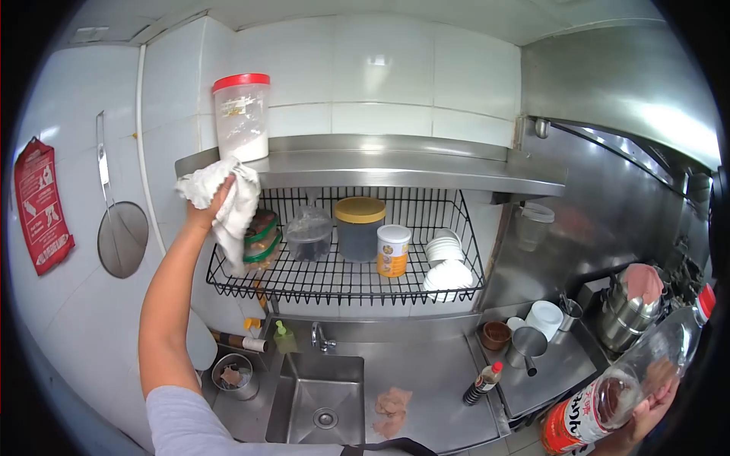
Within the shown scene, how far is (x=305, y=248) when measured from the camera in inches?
25.97

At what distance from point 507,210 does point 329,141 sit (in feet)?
2.245

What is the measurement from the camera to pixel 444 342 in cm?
102.3

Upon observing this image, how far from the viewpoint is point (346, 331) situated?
37.43 inches

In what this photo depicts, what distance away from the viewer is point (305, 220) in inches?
25.23

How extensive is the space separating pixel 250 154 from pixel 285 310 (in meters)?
0.690

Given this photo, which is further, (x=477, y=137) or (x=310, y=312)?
(x=310, y=312)

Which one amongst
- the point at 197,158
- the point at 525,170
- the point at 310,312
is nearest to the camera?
the point at 197,158

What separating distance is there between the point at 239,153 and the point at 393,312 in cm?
81.3

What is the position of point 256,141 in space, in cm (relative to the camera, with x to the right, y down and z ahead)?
(-29.2, -21.6, 52.6)

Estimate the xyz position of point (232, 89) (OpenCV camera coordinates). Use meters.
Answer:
(-0.340, -0.337, 0.436)

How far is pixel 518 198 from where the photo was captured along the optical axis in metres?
0.718

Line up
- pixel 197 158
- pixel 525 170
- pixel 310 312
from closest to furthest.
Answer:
pixel 197 158, pixel 525 170, pixel 310 312

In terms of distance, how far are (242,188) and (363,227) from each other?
351mm

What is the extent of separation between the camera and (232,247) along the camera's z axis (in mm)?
407

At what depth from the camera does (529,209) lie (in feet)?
2.018

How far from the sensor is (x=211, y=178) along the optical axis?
34.3 centimetres

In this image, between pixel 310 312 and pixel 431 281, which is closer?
pixel 431 281

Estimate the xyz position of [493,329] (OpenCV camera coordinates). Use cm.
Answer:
(59.5, 50.2, 93.4)

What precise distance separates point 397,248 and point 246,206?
36.4 cm

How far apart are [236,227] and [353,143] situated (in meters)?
0.504

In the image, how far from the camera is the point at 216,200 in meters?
0.364
